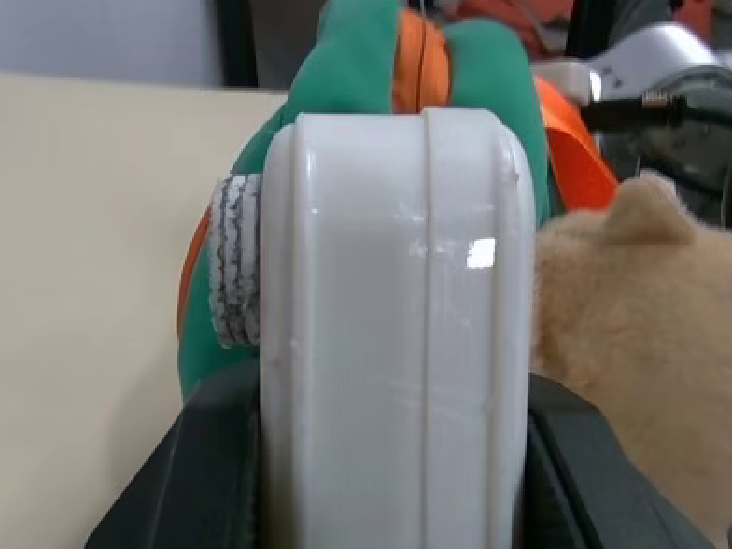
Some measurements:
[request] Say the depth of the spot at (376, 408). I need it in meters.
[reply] 0.068
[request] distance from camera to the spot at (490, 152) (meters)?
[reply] 0.074
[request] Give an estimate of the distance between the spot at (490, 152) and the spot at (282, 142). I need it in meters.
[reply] 0.021
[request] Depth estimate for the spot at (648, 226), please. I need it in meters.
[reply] 0.148
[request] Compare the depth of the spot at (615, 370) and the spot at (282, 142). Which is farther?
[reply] spot at (615, 370)
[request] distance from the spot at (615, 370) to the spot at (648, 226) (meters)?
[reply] 0.029
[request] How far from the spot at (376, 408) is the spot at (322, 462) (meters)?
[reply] 0.007
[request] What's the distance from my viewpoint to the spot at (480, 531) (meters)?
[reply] 0.067
